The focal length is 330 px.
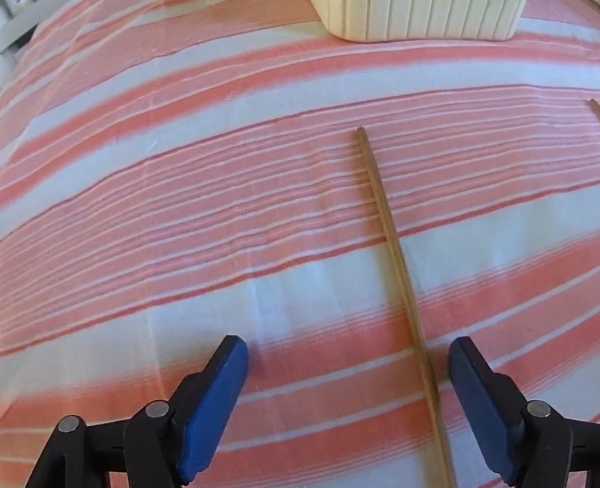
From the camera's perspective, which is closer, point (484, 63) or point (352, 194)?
point (352, 194)

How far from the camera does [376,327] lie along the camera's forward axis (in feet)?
0.391

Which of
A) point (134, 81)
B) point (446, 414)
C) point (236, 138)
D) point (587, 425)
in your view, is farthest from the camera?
point (134, 81)

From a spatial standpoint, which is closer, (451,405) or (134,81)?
(451,405)

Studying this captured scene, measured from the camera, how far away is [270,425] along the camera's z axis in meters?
0.108

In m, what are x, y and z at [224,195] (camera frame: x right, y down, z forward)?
(-0.035, -0.022, 0.151)

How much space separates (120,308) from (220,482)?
8.4 cm

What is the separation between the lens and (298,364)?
0.383 feet

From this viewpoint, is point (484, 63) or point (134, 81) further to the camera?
point (134, 81)

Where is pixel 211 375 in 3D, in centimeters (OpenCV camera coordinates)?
(-2.7, 3.9, 9.2)

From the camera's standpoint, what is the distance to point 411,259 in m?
0.129

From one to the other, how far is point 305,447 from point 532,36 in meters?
0.337

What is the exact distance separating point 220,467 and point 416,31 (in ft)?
0.881

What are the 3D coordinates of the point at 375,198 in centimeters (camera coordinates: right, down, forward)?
(3.2, -2.0, 14.2)

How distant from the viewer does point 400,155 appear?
0.151 metres

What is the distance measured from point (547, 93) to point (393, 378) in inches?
8.29

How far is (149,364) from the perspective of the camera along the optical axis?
0.401 feet

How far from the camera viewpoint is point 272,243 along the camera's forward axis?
5.44 inches

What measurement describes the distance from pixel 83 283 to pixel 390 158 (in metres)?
0.163

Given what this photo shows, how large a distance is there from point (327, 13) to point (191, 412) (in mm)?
238

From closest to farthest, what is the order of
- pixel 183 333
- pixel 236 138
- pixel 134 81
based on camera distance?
1. pixel 183 333
2. pixel 236 138
3. pixel 134 81

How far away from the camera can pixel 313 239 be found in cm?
13.7

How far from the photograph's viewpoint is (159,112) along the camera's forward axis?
0.598 feet
